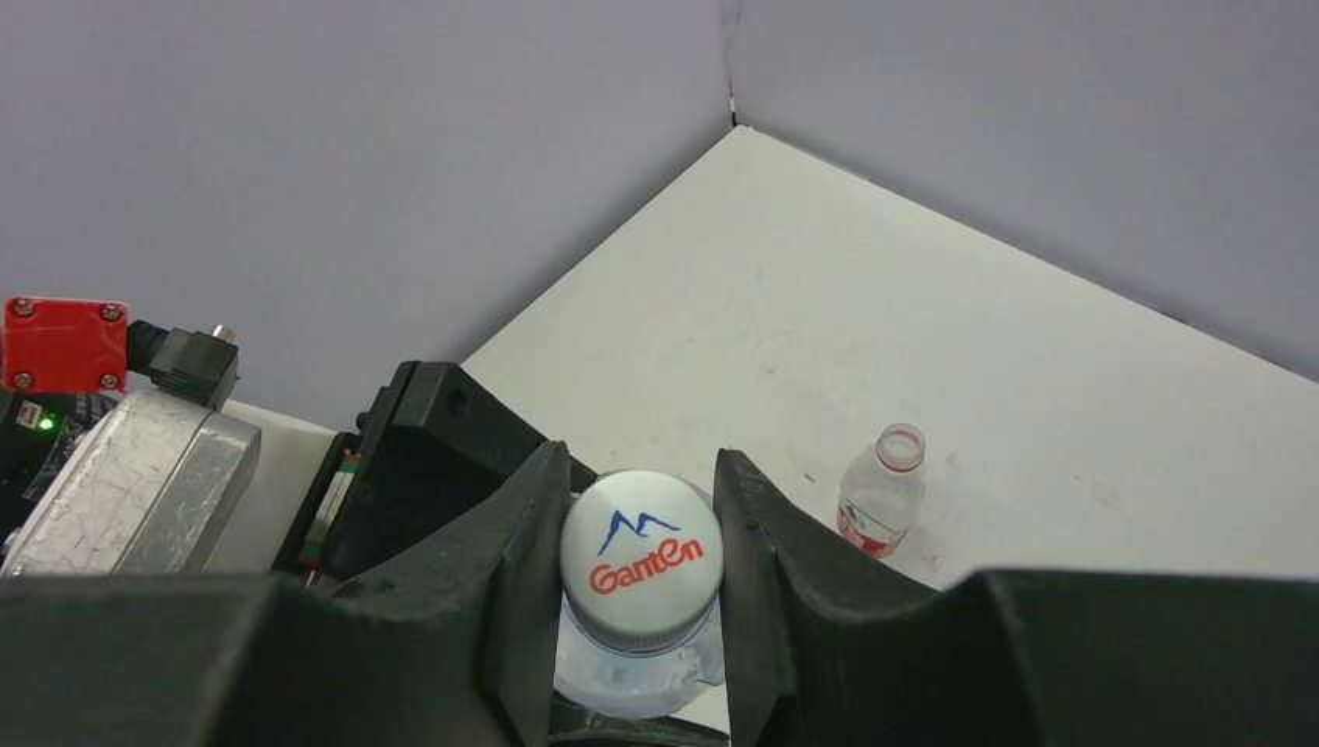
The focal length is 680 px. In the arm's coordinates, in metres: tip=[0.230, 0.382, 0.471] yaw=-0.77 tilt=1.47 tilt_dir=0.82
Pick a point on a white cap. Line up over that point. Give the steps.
White cap: at (643, 543)
Going straight down, the gripper lands at: (766, 723)
Offset right in the image ≈ 0.005 m, after correcting for the viewing angle (in raw pixels, the point is left of the landing spot)
Offset up in the image ≈ -0.028 m, after correcting for the viewing angle (in raw pixels, the point is above the landing spot)
Image right, in the arm's axes = (cos(yaw), sin(yaw)) = (cos(-0.77), sin(-0.77)) = (0.718, -0.696)
Image up, in the arm's axes = (-sin(yaw), cos(yaw)) = (0.696, 0.718)
Move = offset right * image right + offset up * image up = 0.005 * (0.718, -0.696) + (-0.028) * (0.696, 0.718) = (-0.016, -0.024) m
Goal = tip + move = (0.230, 0.382) + (-0.016, -0.024) = (0.214, 0.358) m
Distance to move = sqrt((-0.016)^2 + (-0.024)^2) = 0.029 m
Lined up to begin with (within 0.02 m)? 0.029 >= 0.02, so no
